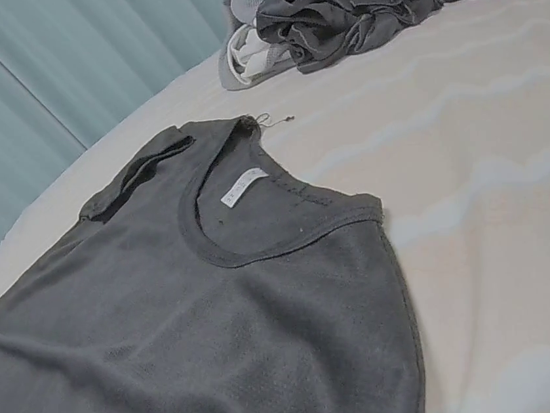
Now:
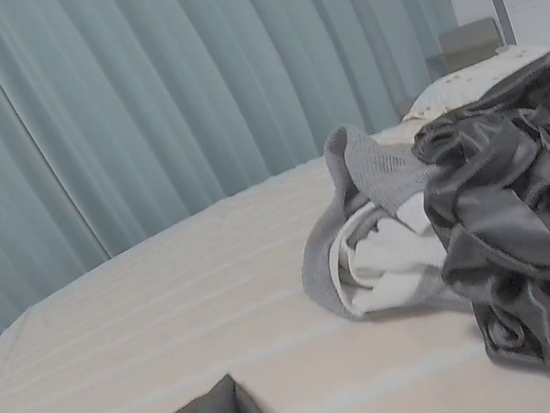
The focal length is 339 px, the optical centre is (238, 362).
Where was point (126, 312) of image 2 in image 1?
[114, 153]
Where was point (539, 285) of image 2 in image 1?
[296, 24]
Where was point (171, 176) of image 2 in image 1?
[134, 66]
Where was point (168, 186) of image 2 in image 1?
[134, 77]
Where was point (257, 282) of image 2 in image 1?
[199, 99]
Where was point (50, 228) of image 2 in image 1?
[29, 137]
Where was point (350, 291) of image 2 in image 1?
[240, 72]
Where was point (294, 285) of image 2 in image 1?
[220, 90]
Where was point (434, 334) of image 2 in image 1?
[281, 77]
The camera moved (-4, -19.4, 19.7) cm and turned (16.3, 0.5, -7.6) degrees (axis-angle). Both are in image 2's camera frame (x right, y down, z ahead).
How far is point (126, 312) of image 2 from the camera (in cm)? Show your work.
Match in image 1: (114, 153)
Lens distortion: too large to triangulate
Estimated depth ≈ 51.4 cm
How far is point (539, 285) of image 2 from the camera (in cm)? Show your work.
Match in image 1: (296, 24)
Lens distortion: too large to triangulate
Estimated depth ≈ 11.5 cm
